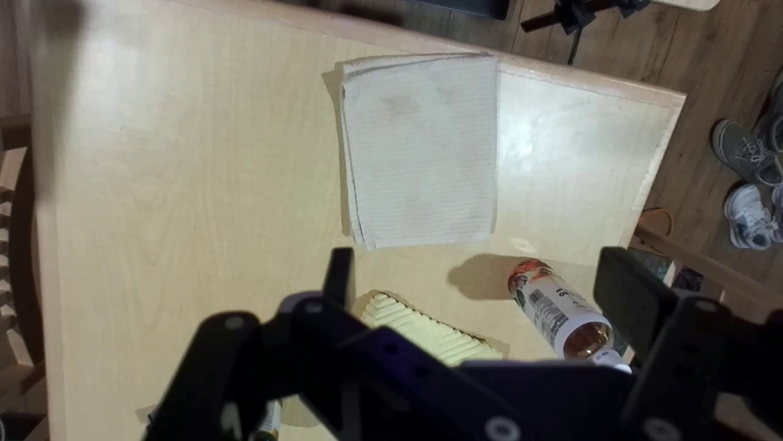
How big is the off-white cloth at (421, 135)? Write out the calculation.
True span ≈ 22.6 cm
Opposite edges: (417, 56), (427, 243)
Span in the image = √((427 - 417)² + (243 - 56)²) = 187 px
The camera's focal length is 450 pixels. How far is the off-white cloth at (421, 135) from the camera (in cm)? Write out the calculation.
Depth = focal length × true span / span in the image = 450 × 22.6 / 187 = 54.4 cm
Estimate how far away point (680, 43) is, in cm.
131.5
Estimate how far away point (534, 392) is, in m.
0.088
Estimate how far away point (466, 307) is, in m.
0.621
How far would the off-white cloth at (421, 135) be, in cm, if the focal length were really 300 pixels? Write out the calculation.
Depth = focal length × true span / span in the image = 300 × 22.6 / 187 = 36.3 cm
